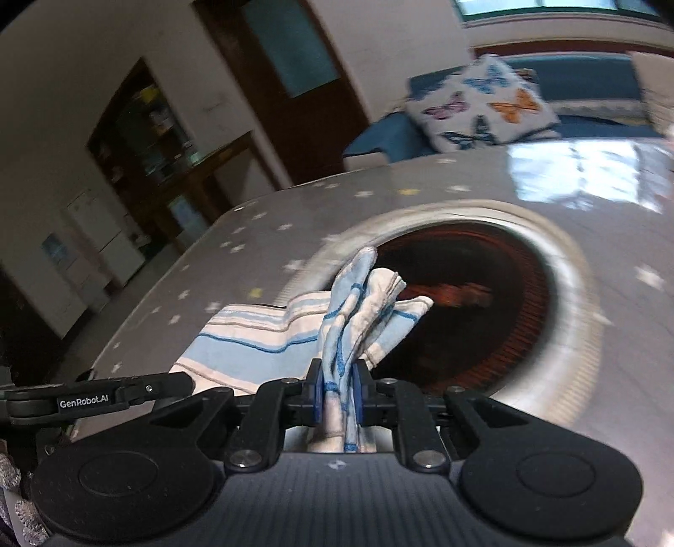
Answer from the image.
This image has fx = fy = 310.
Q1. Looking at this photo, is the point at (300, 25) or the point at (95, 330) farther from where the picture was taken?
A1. the point at (95, 330)

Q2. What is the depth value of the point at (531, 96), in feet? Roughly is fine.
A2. 3 ft

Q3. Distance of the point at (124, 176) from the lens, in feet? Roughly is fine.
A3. 11 ft

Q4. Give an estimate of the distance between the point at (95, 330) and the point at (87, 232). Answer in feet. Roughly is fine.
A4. 4 ft

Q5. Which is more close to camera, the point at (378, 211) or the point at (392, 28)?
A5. the point at (378, 211)

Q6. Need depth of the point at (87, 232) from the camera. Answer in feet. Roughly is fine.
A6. 10 ft

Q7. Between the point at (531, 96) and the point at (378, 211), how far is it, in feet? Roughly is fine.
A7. 4 ft

